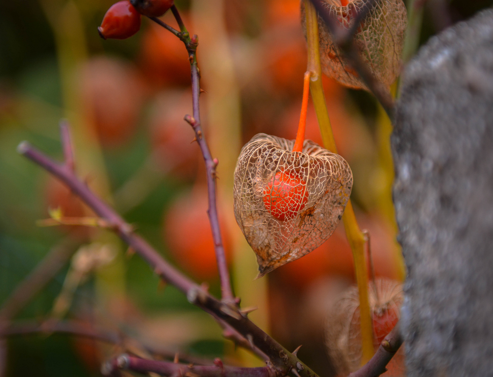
Operator: Looking at this photo, would you say the orange berry inside husk at pixel 285,195 is nearer to the camera than the point at 485,95?
Robot: no
Operator: Identify the one closer to the camera: the small physalis husk at pixel 288,198 or the point at 463,266. Tell me briefly.
Robot: That's the point at 463,266.
Operator: Which of these two is further from the camera: the thorny branch at pixel 205,153, the point at 443,97? Tell me briefly.
Robot: The thorny branch at pixel 205,153 is more distant.
Operator: I want to know how far the orange stem at pixel 302,115 is from the camera. Round it. Tell me briefly.
Robot: About 19 centimetres.
Operator: what depth is the point at 291,216 at
Round it. Tell me briefly.
Robot: Looks like 19 centimetres.
Operator: Compute the norm of the vector from the small physalis husk at pixel 288,198 to the orange stem at pixel 302,115. Round it. Tell me briefly.
Robot: Straight line: 3 centimetres.
